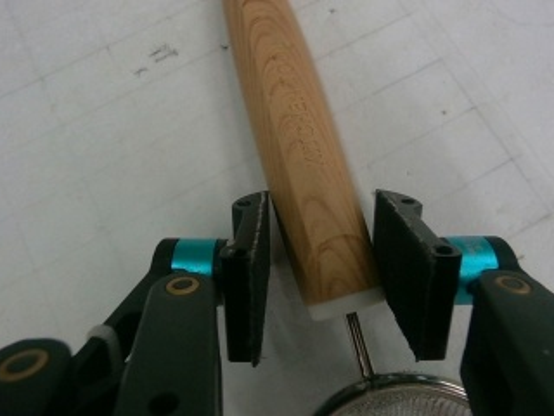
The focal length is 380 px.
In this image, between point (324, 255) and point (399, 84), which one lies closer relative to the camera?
point (324, 255)

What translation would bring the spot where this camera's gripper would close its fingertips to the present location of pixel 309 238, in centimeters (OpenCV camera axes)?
(-0.3, 0.1, -2.0)

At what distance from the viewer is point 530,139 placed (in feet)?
0.378

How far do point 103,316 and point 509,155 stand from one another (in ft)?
0.433

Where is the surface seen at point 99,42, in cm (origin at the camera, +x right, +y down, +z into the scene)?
(-6.0, -5.6, 12.8)

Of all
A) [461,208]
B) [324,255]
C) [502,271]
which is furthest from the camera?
[461,208]

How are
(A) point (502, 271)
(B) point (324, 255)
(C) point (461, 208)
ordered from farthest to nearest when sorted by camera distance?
(C) point (461, 208) → (B) point (324, 255) → (A) point (502, 271)

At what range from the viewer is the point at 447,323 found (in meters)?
0.069

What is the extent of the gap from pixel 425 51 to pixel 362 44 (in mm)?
21

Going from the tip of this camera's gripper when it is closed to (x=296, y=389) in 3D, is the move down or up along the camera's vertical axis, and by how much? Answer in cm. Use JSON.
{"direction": "down", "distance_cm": 4.4}

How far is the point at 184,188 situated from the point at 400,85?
0.076 m

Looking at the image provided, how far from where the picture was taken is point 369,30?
125mm

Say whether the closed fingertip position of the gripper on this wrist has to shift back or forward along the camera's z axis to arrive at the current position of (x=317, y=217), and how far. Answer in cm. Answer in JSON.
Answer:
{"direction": "back", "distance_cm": 1.9}

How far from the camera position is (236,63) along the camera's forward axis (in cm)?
11.4

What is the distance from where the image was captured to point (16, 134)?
12.3cm

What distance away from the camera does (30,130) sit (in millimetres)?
123

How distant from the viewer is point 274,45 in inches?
4.23

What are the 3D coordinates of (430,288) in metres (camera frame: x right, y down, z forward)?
(0.027, 0.014, 0.067)

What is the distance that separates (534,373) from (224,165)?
92mm

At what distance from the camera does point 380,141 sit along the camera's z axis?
0.384ft

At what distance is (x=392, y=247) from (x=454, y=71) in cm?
7.3

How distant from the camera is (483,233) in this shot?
4.34 inches

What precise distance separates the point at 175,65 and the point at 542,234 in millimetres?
126

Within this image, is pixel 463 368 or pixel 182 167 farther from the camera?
pixel 182 167

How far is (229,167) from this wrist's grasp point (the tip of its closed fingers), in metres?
0.032

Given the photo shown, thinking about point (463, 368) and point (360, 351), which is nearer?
point (463, 368)

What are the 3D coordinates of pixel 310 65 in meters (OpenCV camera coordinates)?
(0.010, -0.042, 0.110)
